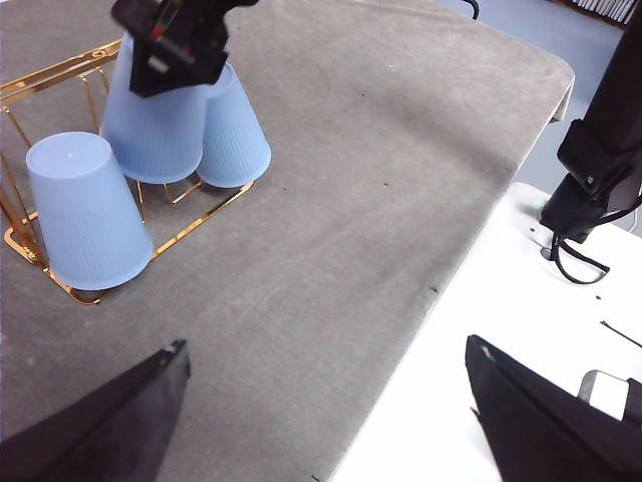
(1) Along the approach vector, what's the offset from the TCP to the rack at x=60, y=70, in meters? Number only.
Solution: 0.268
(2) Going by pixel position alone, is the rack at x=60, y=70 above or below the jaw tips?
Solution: above
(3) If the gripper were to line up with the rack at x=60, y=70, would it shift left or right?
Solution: left
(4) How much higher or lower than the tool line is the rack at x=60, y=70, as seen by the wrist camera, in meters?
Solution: up 0.071
